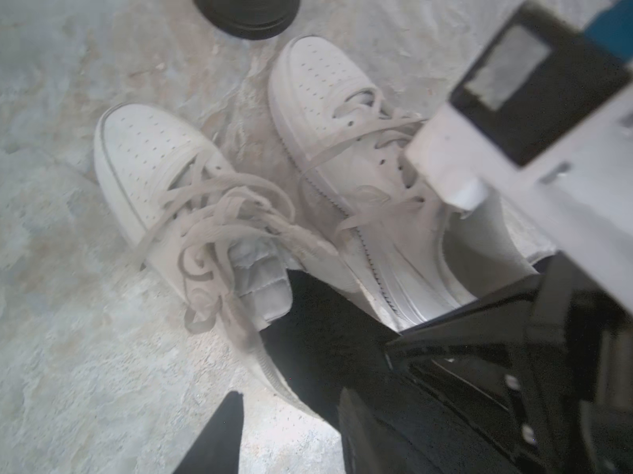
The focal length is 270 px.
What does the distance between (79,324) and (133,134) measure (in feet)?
0.474

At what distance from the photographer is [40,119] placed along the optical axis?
0.656 ft

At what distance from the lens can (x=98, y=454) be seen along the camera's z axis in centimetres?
18.4

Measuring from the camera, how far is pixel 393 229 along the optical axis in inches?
7.41

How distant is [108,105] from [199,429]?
268 millimetres

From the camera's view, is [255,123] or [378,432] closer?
[378,432]

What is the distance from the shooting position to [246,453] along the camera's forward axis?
21.5 cm

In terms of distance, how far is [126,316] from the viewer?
0.202 meters

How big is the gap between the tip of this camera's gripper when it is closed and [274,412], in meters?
0.164

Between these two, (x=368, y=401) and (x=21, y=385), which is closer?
(x=368, y=401)

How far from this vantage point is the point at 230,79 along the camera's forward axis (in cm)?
25.0

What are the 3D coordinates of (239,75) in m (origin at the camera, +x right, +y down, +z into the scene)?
(-0.075, -0.143, 0.253)

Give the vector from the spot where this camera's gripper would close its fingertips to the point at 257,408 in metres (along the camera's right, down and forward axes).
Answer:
(-0.044, 0.085, 0.129)

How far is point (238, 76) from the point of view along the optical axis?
0.252 m

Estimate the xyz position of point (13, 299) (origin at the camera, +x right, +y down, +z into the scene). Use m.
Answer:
(-0.231, 0.044, 0.181)

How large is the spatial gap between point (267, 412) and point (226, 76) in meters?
0.289

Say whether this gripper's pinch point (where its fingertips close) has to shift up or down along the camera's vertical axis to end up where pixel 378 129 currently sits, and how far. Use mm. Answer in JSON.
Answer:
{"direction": "up", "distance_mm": 122}

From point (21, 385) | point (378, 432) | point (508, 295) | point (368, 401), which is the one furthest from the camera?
point (21, 385)

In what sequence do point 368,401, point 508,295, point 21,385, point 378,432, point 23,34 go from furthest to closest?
1. point 23,34
2. point 21,385
3. point 368,401
4. point 508,295
5. point 378,432

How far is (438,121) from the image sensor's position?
0.073 metres

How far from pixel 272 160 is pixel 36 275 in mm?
209

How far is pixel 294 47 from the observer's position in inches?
9.00

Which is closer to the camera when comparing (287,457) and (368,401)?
(368,401)

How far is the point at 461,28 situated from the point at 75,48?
0.401m

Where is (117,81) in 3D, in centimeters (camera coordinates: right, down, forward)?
(-17.2, -12.6, 22.0)

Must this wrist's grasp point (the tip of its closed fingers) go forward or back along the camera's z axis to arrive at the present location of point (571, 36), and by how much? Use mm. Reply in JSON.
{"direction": "back", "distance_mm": 29}

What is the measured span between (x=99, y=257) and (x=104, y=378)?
90 millimetres
